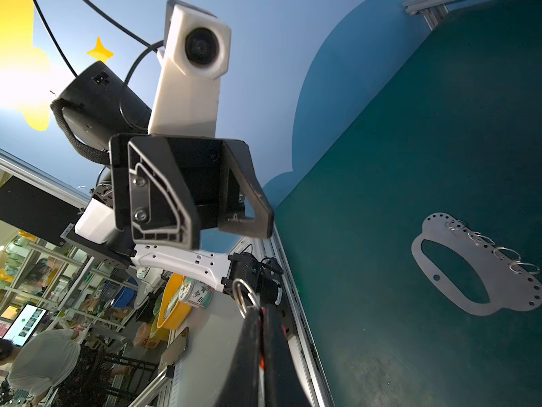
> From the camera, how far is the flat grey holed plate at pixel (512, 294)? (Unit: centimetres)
About 29 cm.
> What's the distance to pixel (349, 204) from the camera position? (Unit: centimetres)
Approximately 54 cm.
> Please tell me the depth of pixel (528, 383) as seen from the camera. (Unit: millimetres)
It's 253 mm away.
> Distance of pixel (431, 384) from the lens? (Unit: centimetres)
30 cm or so.
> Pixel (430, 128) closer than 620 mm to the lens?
Yes
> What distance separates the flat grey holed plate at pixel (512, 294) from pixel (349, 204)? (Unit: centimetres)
Around 29 cm, point to point.
